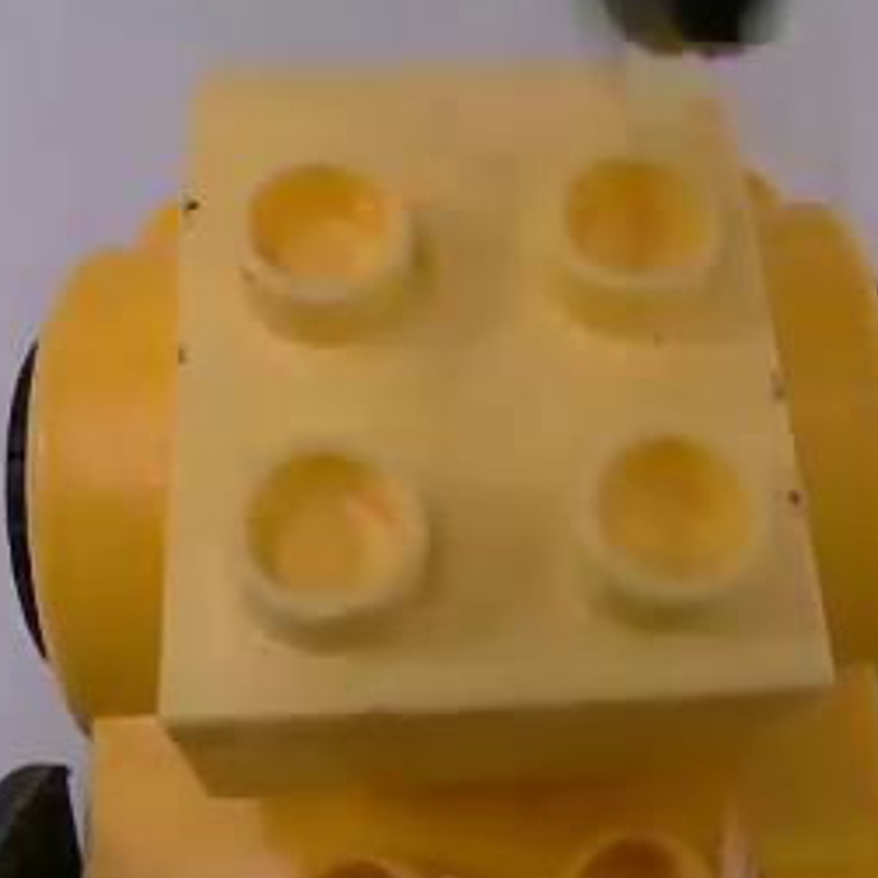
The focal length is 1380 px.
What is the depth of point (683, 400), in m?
0.077
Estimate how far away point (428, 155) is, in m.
0.084
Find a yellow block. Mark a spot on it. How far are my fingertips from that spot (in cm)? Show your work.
Where the fingertips would meet: pixel (528, 841), depth ≈ 9.5 cm
Yellow block: pixel (487, 522), depth ≈ 7.4 cm
Forward = object depth − fingertip depth = 7.4 − 9.5 = -2.1 cm
Right of the fingertips ≈ -0.2 cm
Down from the fingertips ≈ -2.5 cm
Distance = √(forward² + right² + down²) = √((-2.1)² + (-0.2)² + (-2.5)²) = 3.3 cm
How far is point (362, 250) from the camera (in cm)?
8.1
